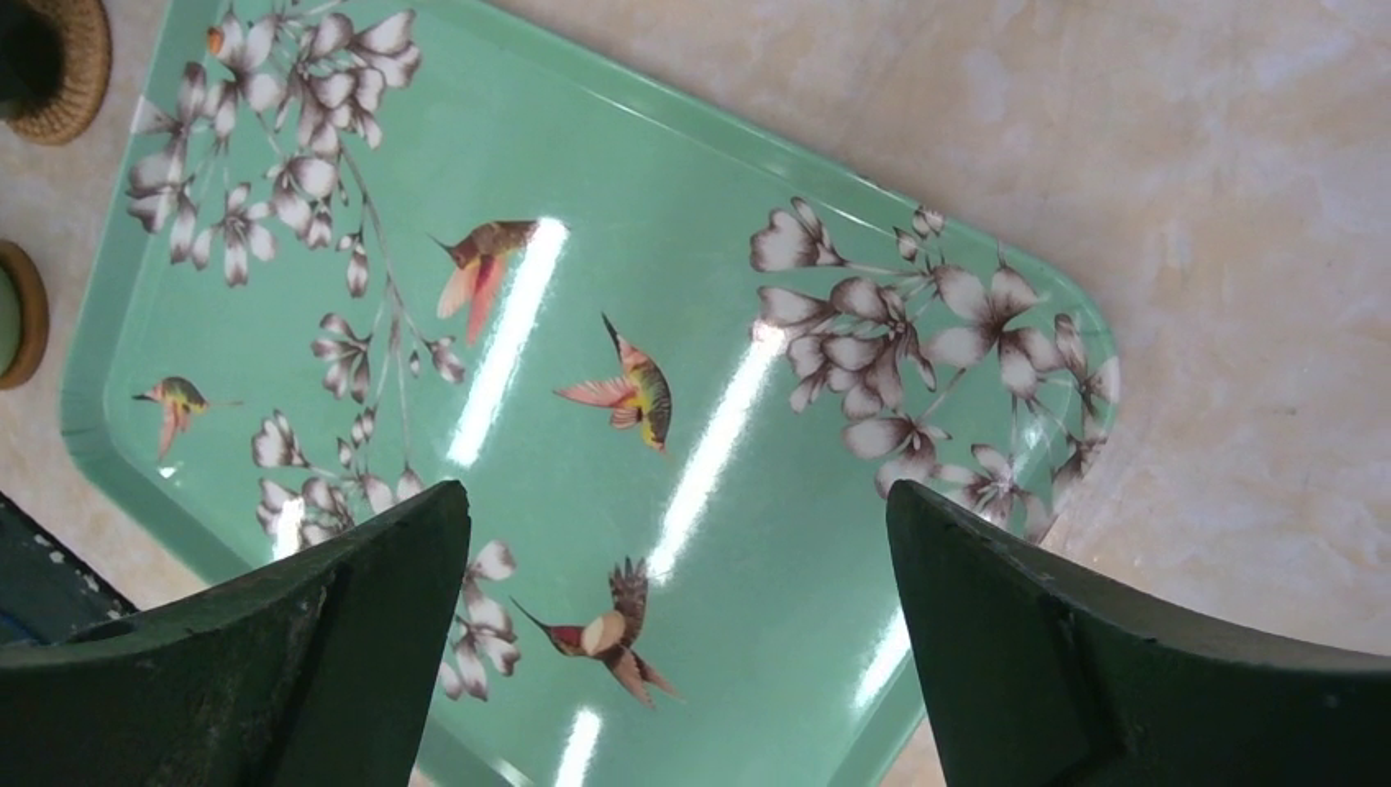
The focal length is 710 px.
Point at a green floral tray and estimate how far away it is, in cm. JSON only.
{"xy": [476, 269], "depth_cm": 30.5}
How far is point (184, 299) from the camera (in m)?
0.367
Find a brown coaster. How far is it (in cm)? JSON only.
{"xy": [17, 266], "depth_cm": 40.8}
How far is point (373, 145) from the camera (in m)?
0.319
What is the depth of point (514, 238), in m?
0.298
